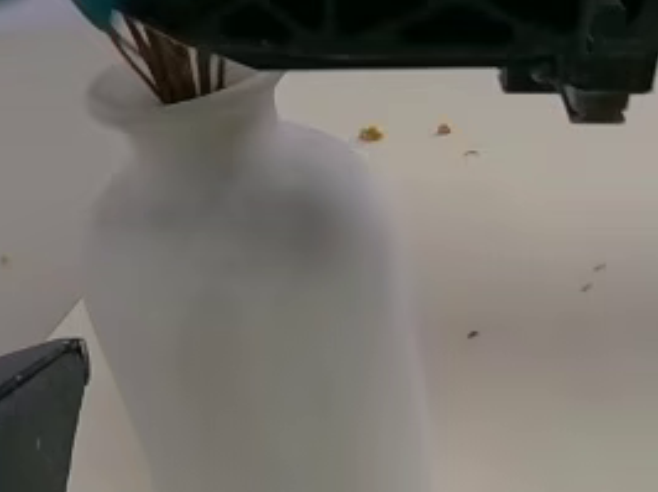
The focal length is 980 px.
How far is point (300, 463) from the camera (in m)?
0.233
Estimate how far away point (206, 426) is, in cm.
22.6
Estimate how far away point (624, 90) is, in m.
0.170
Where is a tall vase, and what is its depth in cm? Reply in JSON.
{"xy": [246, 302], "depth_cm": 21.1}
